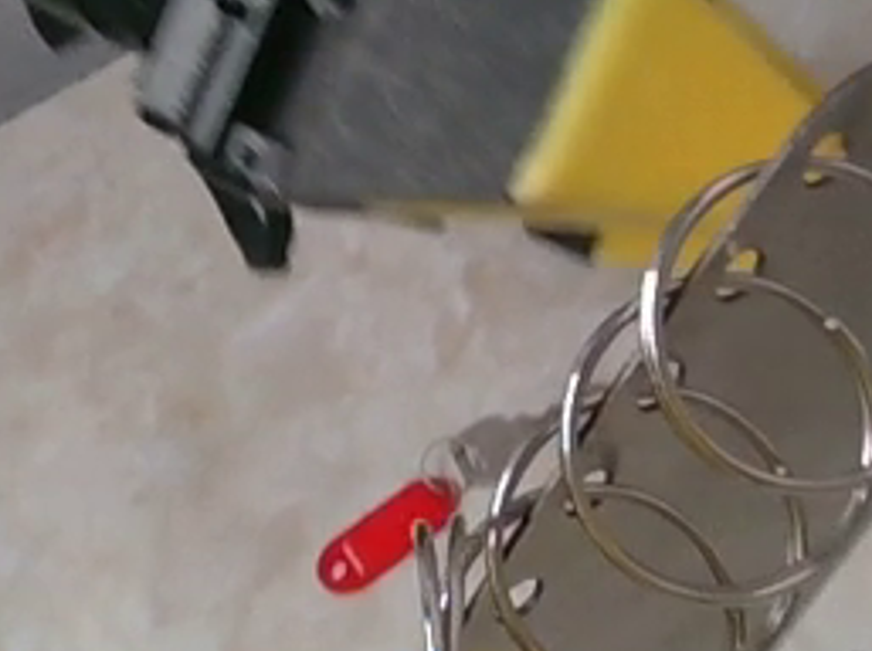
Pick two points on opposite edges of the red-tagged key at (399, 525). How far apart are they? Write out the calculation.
Real size: about 5.0 cm
Edges: (322, 583), (452, 486)
Size in the image = sqrt((452 - 322)^2 + (583 - 486)^2) = 162 px
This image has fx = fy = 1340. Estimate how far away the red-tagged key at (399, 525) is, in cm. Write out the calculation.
Depth = focal length * real size / size in the image = 1340 * 5.0 / 162 = 41.4 cm
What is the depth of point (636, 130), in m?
0.161
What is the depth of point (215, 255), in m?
0.546
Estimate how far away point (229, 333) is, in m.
0.510
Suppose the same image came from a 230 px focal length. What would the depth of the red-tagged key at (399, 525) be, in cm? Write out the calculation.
Depth = focal length * real size / size in the image = 230 * 5.0 / 162 = 7.1 cm
